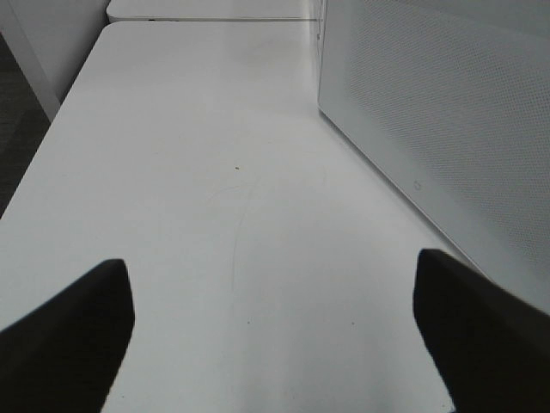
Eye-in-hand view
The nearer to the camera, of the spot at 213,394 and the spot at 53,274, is the spot at 213,394.
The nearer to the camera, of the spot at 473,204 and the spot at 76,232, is the spot at 473,204.
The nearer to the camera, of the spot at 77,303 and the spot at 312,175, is the spot at 77,303.
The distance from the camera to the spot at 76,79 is 61.5 centimeters.
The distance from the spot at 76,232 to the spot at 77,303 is 38.2 centimeters.
